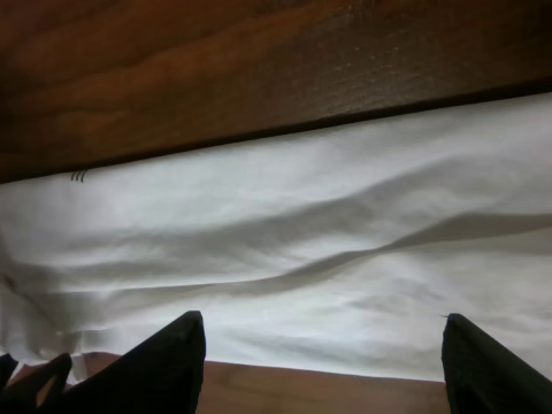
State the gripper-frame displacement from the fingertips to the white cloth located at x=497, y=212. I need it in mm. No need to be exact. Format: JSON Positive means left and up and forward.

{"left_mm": -74, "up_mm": 2, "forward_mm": 74}

